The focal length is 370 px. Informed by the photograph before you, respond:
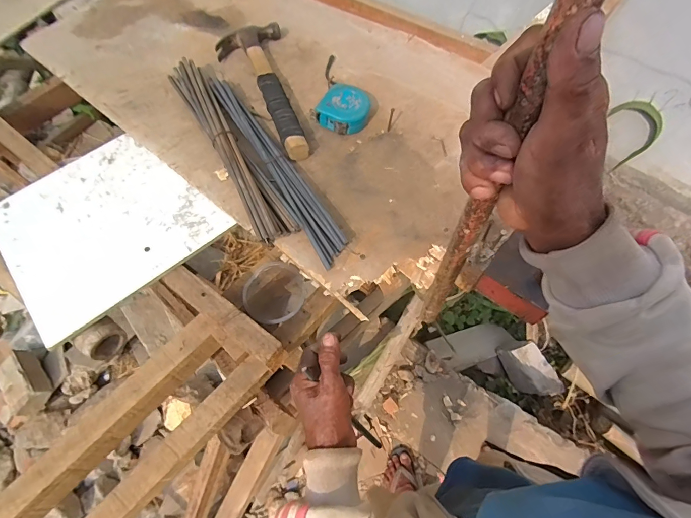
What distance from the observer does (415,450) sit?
126.6 cm

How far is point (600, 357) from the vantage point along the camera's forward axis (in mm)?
287

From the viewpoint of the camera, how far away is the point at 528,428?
1298 millimetres

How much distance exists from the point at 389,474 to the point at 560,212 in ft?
4.131

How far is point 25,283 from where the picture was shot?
1.639 feet

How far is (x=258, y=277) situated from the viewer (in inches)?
21.80

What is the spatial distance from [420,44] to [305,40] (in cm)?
22.5

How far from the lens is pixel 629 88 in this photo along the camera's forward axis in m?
1.035

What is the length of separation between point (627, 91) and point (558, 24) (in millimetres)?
1176

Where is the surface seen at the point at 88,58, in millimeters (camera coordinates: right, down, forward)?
(-510, -398, 727)

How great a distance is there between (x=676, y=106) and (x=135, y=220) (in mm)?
1347

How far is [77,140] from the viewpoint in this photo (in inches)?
84.40

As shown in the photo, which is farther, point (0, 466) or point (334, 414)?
point (0, 466)

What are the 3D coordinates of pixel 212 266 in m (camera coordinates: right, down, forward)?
(-0.614, 0.036, 1.686)

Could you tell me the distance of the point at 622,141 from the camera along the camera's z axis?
3.798 ft

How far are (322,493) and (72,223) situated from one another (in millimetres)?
517

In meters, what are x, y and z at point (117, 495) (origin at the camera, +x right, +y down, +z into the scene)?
(-0.265, 0.275, 0.425)

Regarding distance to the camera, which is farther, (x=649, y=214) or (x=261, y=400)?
(x=649, y=214)

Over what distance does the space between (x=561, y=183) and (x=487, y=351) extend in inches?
68.13

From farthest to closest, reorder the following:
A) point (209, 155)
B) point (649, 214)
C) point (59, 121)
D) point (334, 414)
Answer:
point (59, 121) > point (649, 214) > point (209, 155) > point (334, 414)

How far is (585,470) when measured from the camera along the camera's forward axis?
35.4cm

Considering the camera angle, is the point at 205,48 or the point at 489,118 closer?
the point at 489,118

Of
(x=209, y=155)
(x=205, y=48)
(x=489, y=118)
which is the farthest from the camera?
(x=205, y=48)
